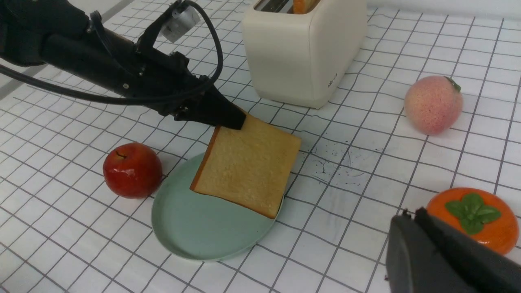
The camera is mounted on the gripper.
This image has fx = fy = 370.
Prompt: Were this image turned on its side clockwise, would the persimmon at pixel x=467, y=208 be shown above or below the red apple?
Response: Below

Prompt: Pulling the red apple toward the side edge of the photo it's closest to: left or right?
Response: Left

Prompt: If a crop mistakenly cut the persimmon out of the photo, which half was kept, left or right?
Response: Left

